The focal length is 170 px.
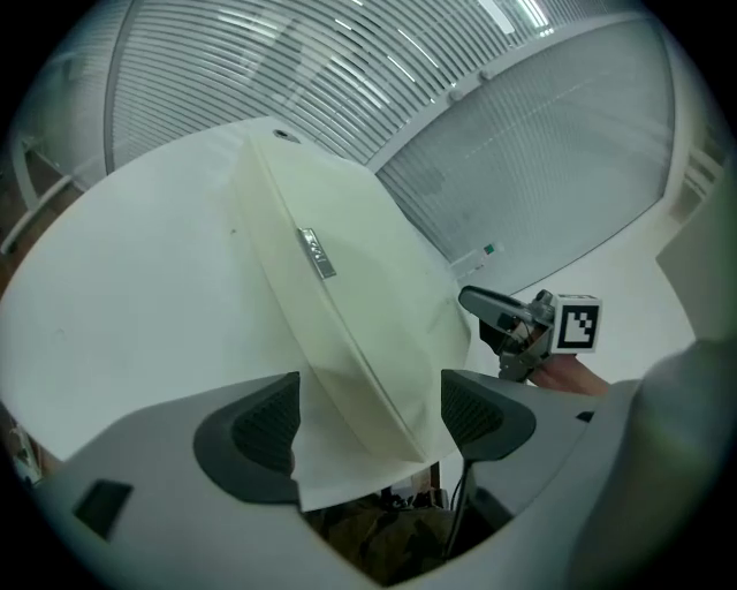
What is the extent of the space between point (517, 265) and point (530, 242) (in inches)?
7.05

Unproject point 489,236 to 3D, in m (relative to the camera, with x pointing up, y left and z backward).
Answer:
(0.250, -0.533, -0.670)

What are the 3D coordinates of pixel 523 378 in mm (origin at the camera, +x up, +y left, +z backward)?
(-117, -207, -177)

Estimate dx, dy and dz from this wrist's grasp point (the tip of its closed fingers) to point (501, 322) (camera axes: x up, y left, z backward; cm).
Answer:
(1.6, -15.7, -7.8)

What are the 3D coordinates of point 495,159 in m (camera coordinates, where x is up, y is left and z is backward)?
(0.428, -0.401, -0.404)

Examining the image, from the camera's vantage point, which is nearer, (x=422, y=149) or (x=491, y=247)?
(x=422, y=149)

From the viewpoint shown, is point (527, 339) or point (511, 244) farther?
point (511, 244)

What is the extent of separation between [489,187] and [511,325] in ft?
1.88

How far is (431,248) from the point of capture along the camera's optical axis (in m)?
0.63

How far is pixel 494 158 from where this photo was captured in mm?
402

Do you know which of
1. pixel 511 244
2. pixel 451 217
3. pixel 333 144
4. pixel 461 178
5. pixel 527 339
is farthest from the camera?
pixel 511 244

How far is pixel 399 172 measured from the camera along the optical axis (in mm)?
473

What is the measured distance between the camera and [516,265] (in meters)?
0.82

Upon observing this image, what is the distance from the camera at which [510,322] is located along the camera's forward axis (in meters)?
0.18

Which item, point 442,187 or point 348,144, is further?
point 442,187

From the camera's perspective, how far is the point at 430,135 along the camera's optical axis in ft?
1.23

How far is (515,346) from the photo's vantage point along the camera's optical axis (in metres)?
0.19

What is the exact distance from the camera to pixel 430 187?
510mm

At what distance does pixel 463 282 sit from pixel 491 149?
2.327 ft

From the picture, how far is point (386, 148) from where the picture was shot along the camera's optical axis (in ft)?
1.30

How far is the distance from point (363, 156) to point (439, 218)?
1.159 ft

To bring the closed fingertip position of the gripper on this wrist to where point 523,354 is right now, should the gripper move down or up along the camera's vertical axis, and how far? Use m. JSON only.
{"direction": "down", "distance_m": 0.027}

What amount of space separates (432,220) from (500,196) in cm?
28.2

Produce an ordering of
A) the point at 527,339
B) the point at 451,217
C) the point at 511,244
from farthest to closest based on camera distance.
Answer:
the point at 511,244 > the point at 451,217 > the point at 527,339

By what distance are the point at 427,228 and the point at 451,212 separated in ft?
0.37

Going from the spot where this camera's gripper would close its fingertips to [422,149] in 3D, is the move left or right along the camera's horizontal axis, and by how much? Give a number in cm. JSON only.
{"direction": "right", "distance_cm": 14.1}

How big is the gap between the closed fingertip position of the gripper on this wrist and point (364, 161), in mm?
553
